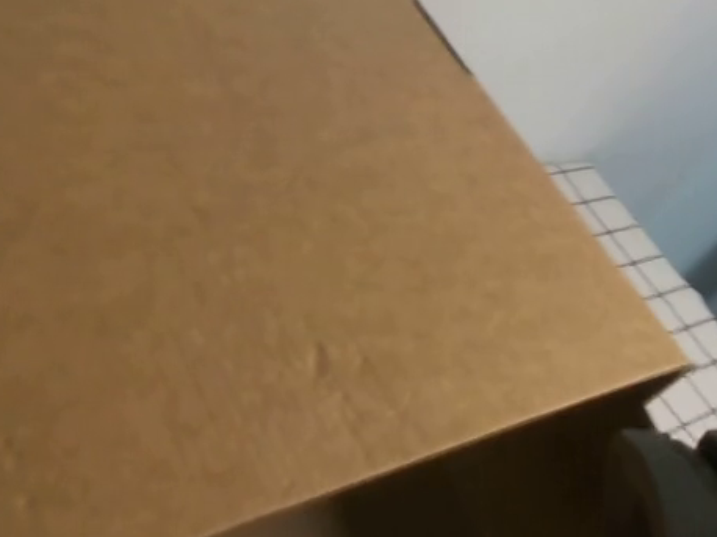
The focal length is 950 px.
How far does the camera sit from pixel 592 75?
0.827 meters

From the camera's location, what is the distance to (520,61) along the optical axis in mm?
750

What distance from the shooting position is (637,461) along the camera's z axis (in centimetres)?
10.6

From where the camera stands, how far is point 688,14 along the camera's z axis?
823 mm

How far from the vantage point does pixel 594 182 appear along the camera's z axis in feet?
3.110

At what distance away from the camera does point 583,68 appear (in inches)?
31.74

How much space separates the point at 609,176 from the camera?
1027 millimetres

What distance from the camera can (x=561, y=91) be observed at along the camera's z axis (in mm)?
820
